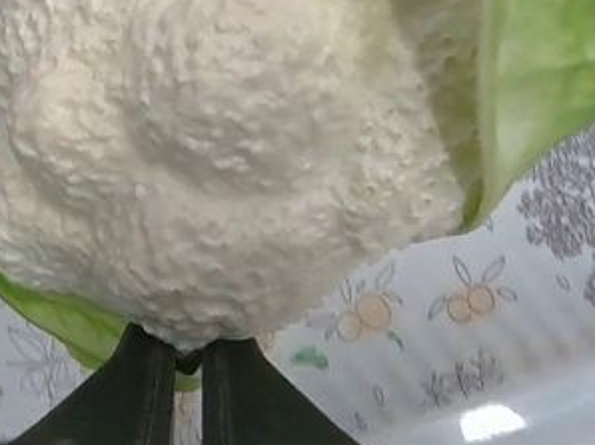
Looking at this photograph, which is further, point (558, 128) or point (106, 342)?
point (106, 342)

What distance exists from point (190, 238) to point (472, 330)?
0.196 m

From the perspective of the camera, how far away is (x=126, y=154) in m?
0.099

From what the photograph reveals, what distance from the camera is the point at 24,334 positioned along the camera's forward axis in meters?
0.275

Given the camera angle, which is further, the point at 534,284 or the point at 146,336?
the point at 534,284

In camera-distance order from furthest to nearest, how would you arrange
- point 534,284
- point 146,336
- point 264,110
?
1. point 534,284
2. point 146,336
3. point 264,110

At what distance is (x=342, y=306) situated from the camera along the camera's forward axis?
278mm

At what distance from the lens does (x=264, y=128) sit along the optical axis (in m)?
0.092

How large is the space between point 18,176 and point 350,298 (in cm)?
18.4

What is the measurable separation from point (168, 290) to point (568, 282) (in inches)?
8.21

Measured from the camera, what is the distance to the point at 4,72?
0.348ft

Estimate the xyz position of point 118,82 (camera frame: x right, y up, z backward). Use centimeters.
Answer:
(-2.3, 1.8, -9.7)

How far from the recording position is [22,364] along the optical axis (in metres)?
0.274

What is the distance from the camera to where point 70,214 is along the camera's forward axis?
0.347ft

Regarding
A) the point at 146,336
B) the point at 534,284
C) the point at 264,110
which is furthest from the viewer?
the point at 534,284

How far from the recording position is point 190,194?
0.099 metres

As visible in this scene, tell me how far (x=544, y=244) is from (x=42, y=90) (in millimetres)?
219

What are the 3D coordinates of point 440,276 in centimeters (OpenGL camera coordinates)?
(4.8, -1.9, -28.0)

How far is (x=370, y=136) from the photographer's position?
9.8 cm

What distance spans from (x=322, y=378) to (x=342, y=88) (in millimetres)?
195

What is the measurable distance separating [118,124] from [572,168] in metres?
0.221

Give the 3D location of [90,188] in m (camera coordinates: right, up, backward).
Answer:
(-0.027, 0.004, -0.101)

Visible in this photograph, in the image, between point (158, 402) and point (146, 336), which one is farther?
point (146, 336)
